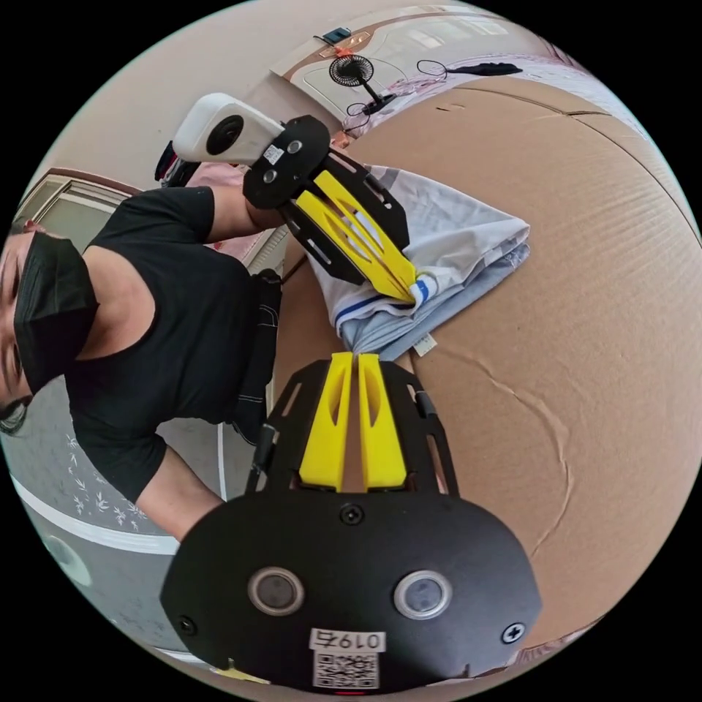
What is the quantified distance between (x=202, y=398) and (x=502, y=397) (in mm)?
534

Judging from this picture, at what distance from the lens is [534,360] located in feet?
0.519

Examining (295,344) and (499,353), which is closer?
(499,353)

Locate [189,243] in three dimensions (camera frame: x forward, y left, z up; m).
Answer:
(0.342, 0.374, 0.260)

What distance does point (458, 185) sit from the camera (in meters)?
0.258

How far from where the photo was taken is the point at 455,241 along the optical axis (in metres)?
0.208

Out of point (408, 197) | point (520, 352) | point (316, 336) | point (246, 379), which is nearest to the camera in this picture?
point (520, 352)

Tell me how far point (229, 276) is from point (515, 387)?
22.52 inches

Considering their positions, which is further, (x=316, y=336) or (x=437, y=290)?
(x=316, y=336)

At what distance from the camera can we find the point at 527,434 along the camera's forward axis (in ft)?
0.481

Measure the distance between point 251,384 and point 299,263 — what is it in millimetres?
359

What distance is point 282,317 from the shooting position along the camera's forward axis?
1.792ft

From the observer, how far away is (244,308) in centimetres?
47.0

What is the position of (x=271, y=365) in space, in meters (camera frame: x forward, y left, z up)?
(0.516, 0.208, -0.026)

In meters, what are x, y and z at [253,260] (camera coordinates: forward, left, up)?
(1.524, 0.828, 0.808)

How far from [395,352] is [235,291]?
41.6 centimetres

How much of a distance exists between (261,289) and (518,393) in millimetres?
647

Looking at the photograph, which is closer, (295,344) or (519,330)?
(519,330)

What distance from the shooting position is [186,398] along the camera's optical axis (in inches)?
13.70

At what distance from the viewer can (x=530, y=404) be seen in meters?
0.152

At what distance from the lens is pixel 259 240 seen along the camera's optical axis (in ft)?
4.511

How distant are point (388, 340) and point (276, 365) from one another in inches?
13.78

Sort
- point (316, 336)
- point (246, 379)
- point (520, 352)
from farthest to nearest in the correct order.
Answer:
point (246, 379) > point (316, 336) > point (520, 352)
